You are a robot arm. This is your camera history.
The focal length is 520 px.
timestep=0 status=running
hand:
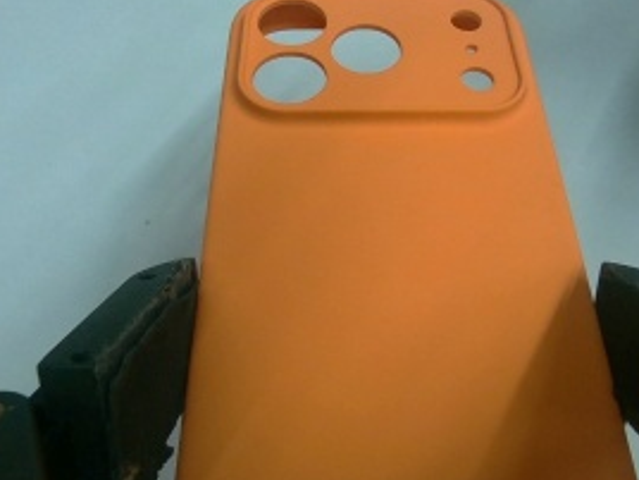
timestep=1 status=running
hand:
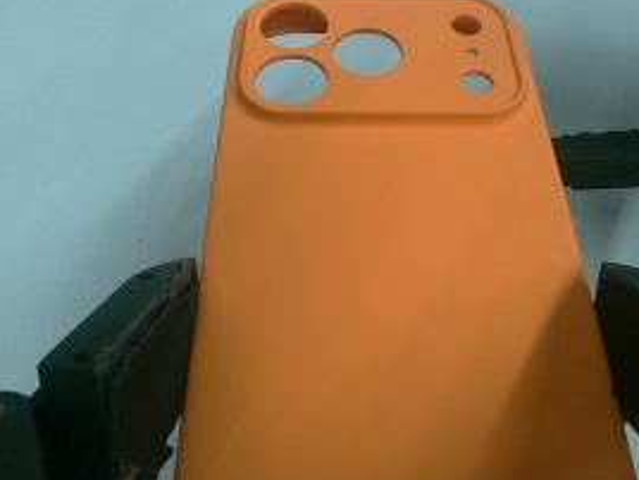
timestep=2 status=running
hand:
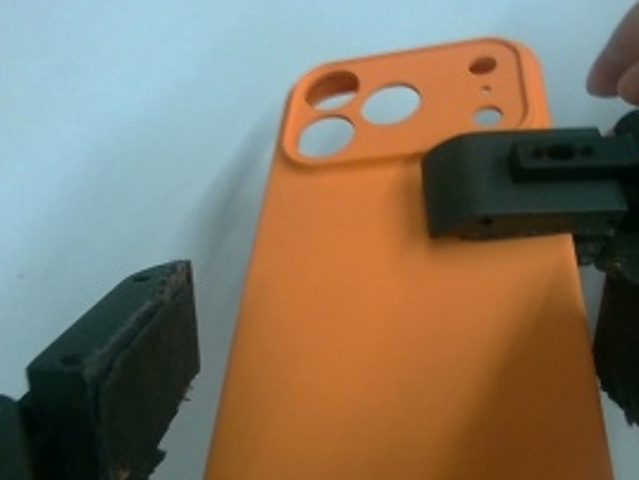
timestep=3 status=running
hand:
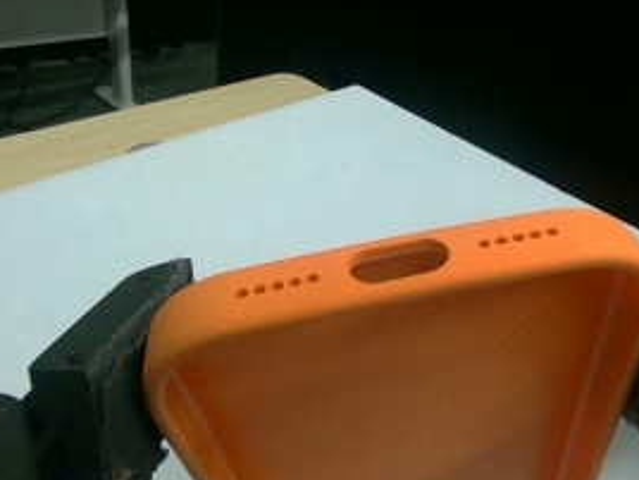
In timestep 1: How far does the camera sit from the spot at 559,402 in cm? Around 7.7 cm.
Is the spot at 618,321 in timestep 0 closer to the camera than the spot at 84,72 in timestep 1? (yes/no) Yes.
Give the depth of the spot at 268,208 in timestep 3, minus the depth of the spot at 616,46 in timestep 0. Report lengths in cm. 14.8 cm.
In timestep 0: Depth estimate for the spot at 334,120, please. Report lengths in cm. Around 10.4 cm.
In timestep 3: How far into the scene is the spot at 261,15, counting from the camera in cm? Around 152.8 cm.
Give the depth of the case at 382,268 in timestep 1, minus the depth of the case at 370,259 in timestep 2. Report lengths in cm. -2.6 cm.
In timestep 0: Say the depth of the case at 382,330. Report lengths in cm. Around 8.3 cm.
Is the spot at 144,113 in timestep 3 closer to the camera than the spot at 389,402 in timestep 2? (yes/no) No.
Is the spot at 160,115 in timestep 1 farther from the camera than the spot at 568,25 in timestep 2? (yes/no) No.
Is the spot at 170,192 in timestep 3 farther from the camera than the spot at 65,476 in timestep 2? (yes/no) Yes.
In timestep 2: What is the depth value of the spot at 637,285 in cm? Around 7.9 cm.
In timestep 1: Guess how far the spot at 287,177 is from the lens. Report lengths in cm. Around 9.7 cm.
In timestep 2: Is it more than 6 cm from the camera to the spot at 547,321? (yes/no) Yes.
